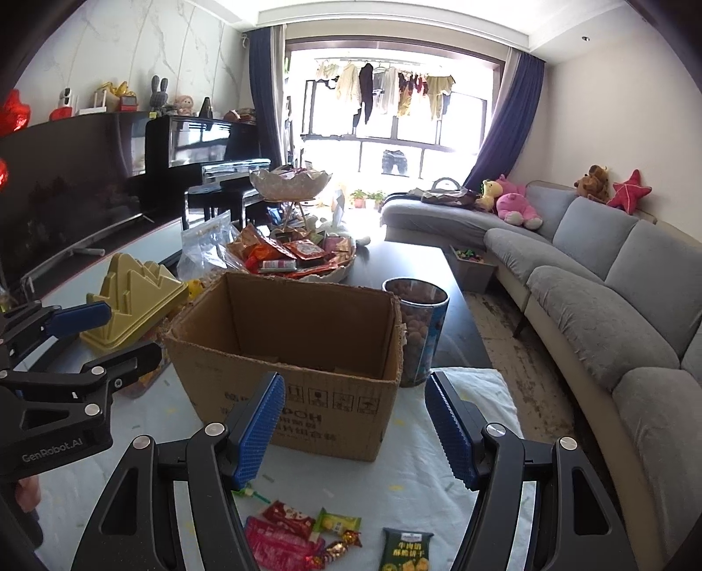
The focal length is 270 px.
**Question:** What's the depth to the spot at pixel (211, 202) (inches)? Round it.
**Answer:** 73in

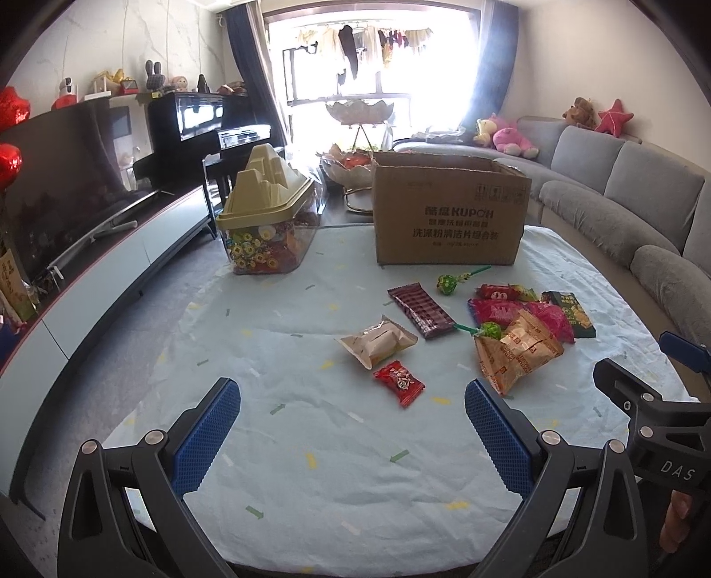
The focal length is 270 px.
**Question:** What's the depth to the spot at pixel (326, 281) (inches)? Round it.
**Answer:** 15in

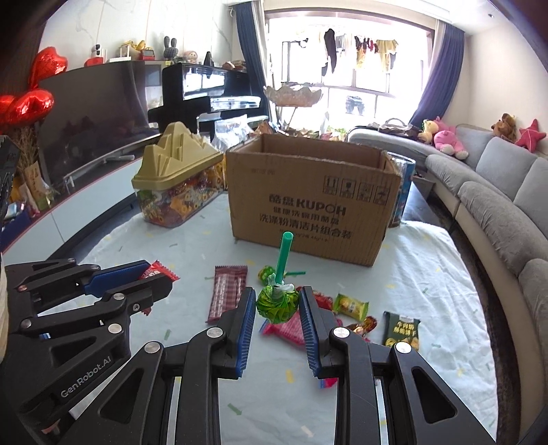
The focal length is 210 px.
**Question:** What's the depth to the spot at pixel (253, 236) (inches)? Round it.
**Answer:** 13in

